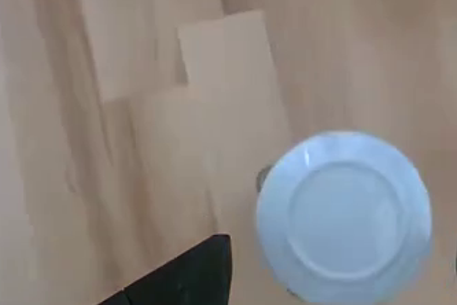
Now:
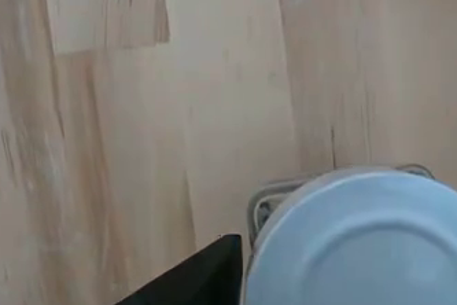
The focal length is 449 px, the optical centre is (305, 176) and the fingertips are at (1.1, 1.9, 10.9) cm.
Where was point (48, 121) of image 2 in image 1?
[100, 153]
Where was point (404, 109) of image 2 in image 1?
[376, 119]
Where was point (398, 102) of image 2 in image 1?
[371, 114]
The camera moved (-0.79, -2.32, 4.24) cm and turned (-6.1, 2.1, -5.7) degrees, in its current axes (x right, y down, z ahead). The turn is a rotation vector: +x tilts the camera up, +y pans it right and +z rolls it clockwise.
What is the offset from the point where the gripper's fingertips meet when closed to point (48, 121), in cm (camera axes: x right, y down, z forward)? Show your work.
Match in image 1: (100, 153)
Lens distortion: small
Corrected for the turn = (100, 153) rotated by (6.1, -2.1, 5.7) degrees = (83, 82)
Parallax in y = 82 - 121 = -39 px
Pixels from centre = 82 - 176 = -94 px
Depth = (focal length * move down - pixels from centre * move ahead) / parallax = (449 * (-2.32) - (-94) * 4.24) / (-39) = (-1041.68 - (-398.56)) / (-39) = -643.12 / (-39) = 16.5 cm
Right of the camera = (x - centre x) * depth / focal length = (48 - 305) * 16.5 / 449 = -9.4 cm
Down from the camera = (y - centre y) * depth / focal length = (121 - 176) * 16.5 / 449 = -2.0 cm
Offset = (right, down, depth) - fingertips = (-9.4, -2.0, 16.5) - (1.1, 1.9, 10.9) = (-10.5, -3.9, 5.6) cm
Between the fingers? no
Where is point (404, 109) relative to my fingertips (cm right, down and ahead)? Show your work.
Match in image 1: (376, 119)
Lens distortion: small
Corrected for the turn = (376, 119) rotated by (6.1, -2.1, 5.7) degrees = (368, 77)
Parallax in x = 368 - 404 = -36 px
Pixels from centre = 368 - 305 = 63 px
Depth = (focal length * move right - pixels from centre * move ahead) / parallax = (449 * (-0.79) - 63 * 4.24) / (-36) = (-354.71 - 267.12) / (-36) = -621.83 / (-36) = 17.3 cm
Right of the camera = (x - centre x) * depth / focal length = (404 - 305) * 17.3 / 449 = 3.8 cm
Down from the camera = (y - centre y) * depth / focal length = (109 - 176) * 17.3 / 449 = -2.6 cm
Offset = (right, down, depth) - fingertips = (3.8, -2.6, 17.3) - (1.1, 1.9, 10.9) = (2.7, -4.5, 6.4) cm
Between the fingers? no
